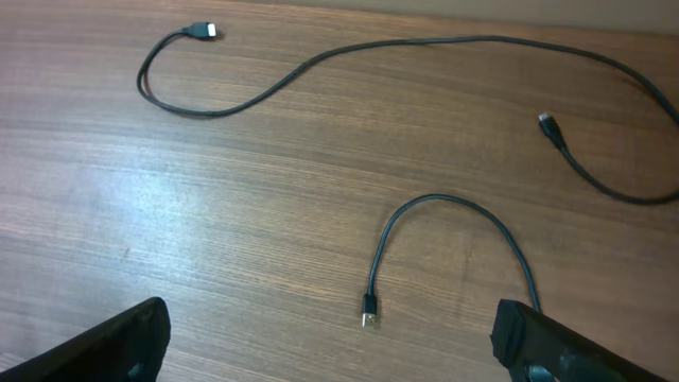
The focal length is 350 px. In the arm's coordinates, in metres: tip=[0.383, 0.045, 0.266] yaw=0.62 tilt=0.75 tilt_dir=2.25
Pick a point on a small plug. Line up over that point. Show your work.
Small plug: pixel (368, 297)
Where the gripper would land: (349, 307)
Error right in the image ≈ 0.019 m
Error up in the image ≈ 0.010 m
Image right, in the arm's axes = (cos(yaw), sin(yaw)) = (cos(0.62), sin(0.62)) = (0.814, 0.581)
Image up, in the arm's axes = (-sin(yaw), cos(yaw)) = (-0.581, 0.814)
Move = error right · image right + error up · image up = 0.019 · (0.814, 0.581) + 0.010 · (-0.581, 0.814) = (0.010, 0.019) m
Goal = tip + move = (0.383, 0.045) + (0.010, 0.019) = (0.393, 0.064) m
Length of the move = √(0.010² + 0.019²) = 0.021 m
Lined up to begin with (within 0.02 m)? 0.021 ≥ 0.02, so no
